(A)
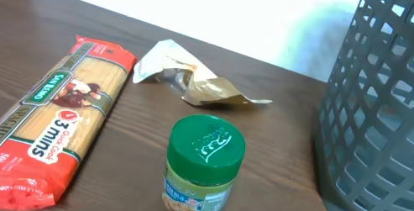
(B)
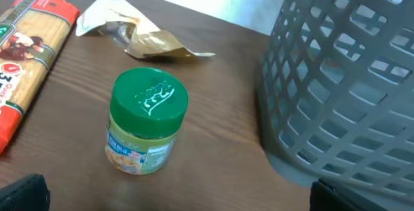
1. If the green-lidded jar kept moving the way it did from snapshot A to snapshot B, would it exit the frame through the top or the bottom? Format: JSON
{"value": "the top"}
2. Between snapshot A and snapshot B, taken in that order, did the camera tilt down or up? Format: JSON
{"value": "down"}
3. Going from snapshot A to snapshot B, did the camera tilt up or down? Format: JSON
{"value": "down"}
